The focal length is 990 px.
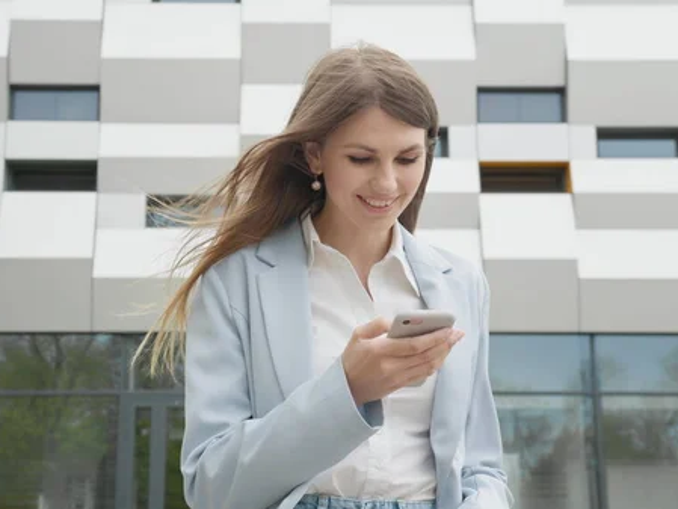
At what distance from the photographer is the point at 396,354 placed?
5.28ft

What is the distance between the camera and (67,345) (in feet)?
39.2

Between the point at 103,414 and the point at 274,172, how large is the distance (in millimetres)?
10323

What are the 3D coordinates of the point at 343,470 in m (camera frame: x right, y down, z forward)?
(0.01, 0.40, 1.83)

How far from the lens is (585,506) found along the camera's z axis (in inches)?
467

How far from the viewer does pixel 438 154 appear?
12723 mm

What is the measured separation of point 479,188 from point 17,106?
593 centimetres

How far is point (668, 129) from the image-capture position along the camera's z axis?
12.6m

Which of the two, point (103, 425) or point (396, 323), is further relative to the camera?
point (103, 425)

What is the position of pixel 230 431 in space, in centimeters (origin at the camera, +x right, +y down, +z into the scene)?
(-19, 31, 175)

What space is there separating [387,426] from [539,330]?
1038 cm

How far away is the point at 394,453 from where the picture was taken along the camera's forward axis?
1.88 m

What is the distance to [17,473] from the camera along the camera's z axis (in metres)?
11.7

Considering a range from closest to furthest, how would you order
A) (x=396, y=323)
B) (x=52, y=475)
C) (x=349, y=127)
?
(x=396, y=323) → (x=349, y=127) → (x=52, y=475)

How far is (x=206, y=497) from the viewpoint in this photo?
177cm

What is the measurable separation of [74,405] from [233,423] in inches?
419

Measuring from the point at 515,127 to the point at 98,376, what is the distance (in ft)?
19.7

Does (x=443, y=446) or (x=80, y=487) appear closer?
(x=443, y=446)

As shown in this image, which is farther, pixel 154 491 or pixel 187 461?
pixel 154 491

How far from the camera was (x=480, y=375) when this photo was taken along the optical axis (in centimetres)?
209

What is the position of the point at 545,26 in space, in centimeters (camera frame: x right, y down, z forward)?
(262, -289, 1266)

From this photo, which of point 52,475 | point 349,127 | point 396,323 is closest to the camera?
point 396,323

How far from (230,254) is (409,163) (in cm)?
41
